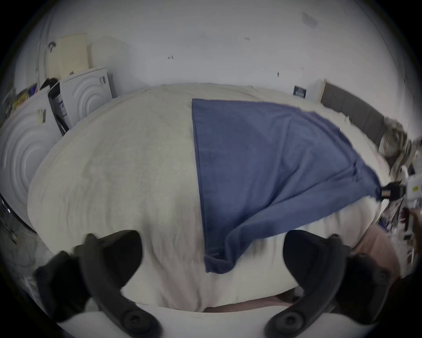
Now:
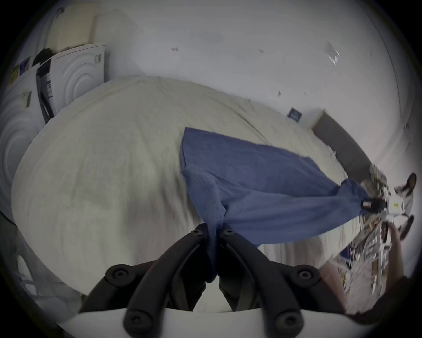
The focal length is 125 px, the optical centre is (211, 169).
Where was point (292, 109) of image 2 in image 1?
[295, 87]
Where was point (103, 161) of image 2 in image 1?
[121, 136]
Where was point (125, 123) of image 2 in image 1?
[140, 111]
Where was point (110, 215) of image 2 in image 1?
[125, 170]
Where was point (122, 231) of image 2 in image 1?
[136, 182]
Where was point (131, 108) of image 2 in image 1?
[144, 103]
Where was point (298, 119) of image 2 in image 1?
[304, 95]
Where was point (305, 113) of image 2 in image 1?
[309, 88]
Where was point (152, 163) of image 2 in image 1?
[169, 127]
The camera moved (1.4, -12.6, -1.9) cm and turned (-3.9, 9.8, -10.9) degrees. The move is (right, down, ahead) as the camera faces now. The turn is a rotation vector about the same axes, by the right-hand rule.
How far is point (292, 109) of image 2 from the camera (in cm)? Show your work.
In image 1: (295, 87)
Lens distortion: too large to triangulate
Depth ~ 102.7 cm
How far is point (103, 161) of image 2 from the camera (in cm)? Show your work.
In image 1: (121, 136)
Lens distortion: too large to triangulate
Depth ~ 22.8 cm
